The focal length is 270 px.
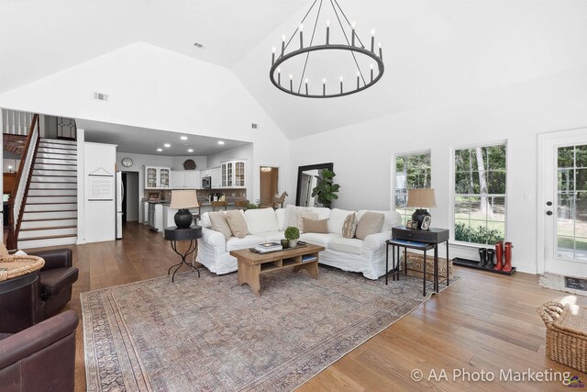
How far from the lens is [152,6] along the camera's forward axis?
4.06 m

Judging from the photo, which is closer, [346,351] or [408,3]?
[346,351]

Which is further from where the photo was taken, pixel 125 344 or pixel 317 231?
pixel 317 231

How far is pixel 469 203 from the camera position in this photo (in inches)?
183

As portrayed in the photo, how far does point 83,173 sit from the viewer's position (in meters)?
6.11

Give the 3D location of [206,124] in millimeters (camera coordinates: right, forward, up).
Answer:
(-2071, 6344, 1709)

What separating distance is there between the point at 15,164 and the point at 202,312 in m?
10.3

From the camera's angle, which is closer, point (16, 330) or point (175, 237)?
point (16, 330)

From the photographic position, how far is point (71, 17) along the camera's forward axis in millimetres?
3271

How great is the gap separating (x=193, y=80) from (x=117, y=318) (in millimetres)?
5039

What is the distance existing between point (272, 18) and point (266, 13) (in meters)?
0.19

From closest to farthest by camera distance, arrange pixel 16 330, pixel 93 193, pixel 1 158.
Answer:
pixel 16 330
pixel 1 158
pixel 93 193

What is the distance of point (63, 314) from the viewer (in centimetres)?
135

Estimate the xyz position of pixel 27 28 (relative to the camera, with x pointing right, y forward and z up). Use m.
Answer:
(-3.07, 3.06, 1.93)

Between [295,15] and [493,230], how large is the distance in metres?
4.89

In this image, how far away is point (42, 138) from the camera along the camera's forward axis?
7.34 m

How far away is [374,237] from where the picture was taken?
3.74m

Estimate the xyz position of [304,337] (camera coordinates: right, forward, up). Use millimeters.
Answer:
(97, 2238, -1191)

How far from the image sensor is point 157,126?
566 centimetres

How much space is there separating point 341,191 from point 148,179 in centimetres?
709

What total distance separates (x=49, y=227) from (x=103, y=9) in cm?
508

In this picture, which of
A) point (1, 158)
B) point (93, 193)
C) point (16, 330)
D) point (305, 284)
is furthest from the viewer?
point (93, 193)

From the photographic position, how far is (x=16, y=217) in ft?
17.0
